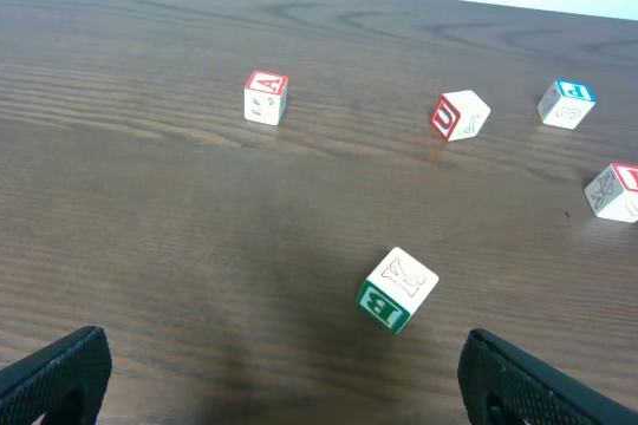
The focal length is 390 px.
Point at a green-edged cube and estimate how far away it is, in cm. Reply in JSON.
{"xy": [401, 282], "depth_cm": 20.6}
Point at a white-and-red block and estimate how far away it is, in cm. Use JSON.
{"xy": [461, 112], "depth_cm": 31.0}
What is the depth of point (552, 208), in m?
0.293
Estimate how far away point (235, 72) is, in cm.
37.2
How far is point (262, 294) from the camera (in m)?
0.229
